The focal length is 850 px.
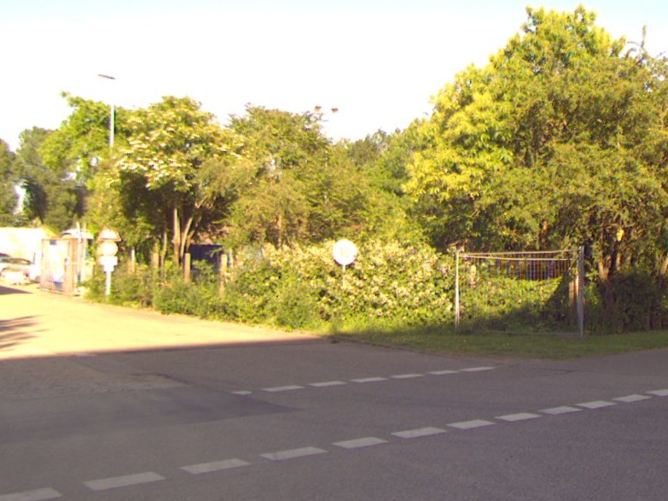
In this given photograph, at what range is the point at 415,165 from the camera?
75.0ft

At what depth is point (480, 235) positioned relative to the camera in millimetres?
26861

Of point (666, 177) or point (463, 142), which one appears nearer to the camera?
point (666, 177)

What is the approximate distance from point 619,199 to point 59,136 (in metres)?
26.2

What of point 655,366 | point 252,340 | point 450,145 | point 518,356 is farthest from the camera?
point 450,145

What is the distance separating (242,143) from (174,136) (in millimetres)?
3023

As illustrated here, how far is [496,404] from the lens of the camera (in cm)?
907

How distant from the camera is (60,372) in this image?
12.0 metres

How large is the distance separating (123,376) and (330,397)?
3298 millimetres

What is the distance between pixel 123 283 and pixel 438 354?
18784 mm

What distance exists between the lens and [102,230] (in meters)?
34.1

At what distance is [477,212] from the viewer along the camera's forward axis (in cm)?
2565

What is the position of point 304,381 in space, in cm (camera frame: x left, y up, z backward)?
(36, -163, -1103)

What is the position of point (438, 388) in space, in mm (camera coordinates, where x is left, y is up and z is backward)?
(-1289, -1634, -10313)

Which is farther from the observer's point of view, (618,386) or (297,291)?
(297,291)

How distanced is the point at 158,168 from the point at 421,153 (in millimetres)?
7996

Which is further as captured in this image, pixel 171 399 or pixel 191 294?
pixel 191 294

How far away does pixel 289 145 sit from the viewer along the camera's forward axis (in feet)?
98.0

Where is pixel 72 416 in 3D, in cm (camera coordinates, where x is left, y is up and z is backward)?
(249, -154, -840)

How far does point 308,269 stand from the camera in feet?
72.5

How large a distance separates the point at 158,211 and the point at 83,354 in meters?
16.0

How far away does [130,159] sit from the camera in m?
26.3

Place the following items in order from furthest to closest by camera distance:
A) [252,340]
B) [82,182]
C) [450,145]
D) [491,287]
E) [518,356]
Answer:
[82,182] → [450,145] → [491,287] → [252,340] → [518,356]
